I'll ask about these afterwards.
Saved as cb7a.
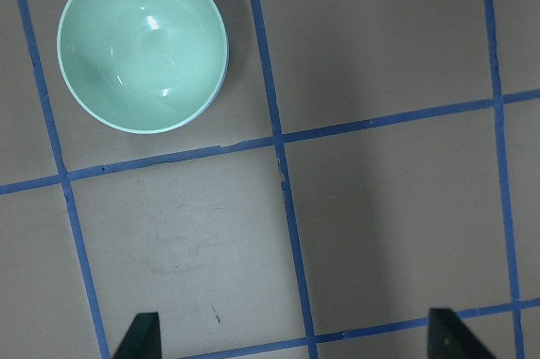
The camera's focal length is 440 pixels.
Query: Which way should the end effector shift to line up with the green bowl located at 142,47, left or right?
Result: left
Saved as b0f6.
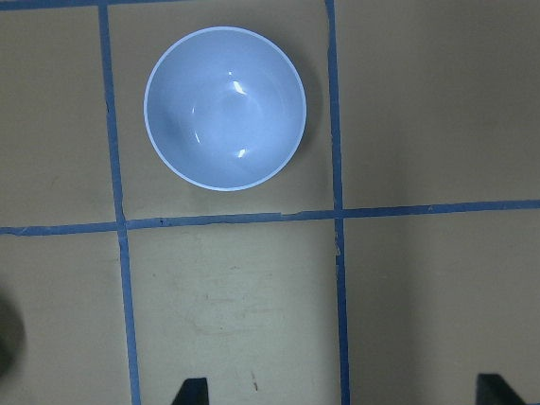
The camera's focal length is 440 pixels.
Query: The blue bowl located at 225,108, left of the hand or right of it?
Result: left
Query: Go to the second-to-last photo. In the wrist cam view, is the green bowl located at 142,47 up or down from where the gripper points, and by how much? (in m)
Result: 0.143 m up
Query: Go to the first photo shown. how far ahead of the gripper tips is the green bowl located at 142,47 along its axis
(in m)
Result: 0.312 m
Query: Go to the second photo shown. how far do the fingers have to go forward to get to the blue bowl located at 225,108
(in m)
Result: 0.322 m
